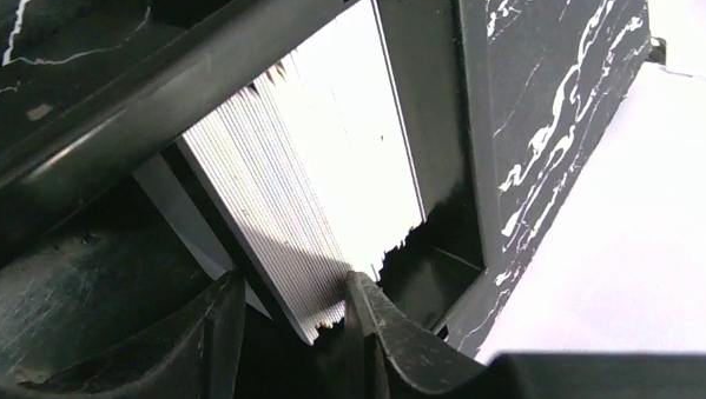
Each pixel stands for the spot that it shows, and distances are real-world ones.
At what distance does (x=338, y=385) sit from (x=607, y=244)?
36.4 centimetres

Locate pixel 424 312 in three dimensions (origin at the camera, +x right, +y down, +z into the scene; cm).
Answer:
(2.2, 3.5, 15.7)

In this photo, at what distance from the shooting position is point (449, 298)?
0.159 meters

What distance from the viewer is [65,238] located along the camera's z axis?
0.139 metres

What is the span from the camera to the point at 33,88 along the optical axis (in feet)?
0.387

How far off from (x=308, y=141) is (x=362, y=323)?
0.044 meters

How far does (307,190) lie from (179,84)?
6.0 centimetres

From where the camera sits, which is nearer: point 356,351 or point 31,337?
point 356,351

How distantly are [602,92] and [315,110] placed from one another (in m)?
0.350

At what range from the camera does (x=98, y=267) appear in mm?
150

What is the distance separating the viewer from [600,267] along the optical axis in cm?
43.2

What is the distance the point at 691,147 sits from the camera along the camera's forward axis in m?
0.442

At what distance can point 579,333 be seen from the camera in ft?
1.374

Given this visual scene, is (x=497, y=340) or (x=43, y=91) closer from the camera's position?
(x=43, y=91)

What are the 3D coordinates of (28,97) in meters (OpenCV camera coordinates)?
(-0.077, -0.025, 0.117)

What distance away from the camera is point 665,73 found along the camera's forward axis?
479 mm

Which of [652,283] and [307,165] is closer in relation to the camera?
[307,165]

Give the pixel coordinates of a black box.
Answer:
(431, 99)
